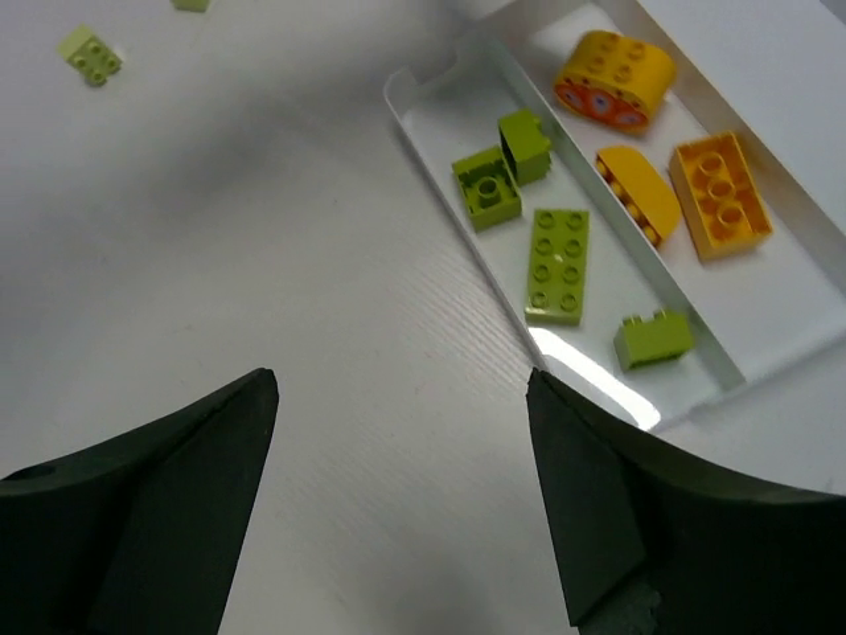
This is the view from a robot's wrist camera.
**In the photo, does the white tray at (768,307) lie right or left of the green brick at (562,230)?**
right

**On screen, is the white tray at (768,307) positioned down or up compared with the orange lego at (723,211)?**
down

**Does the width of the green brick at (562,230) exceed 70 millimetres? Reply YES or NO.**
NO

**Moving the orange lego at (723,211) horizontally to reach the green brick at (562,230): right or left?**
left

